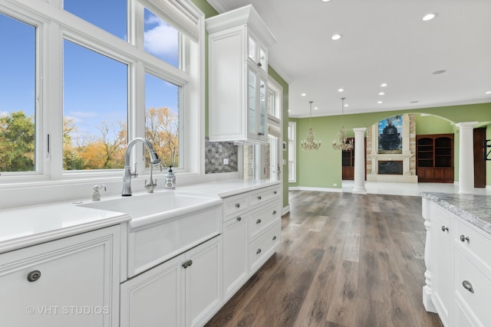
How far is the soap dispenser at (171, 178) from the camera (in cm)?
207.6
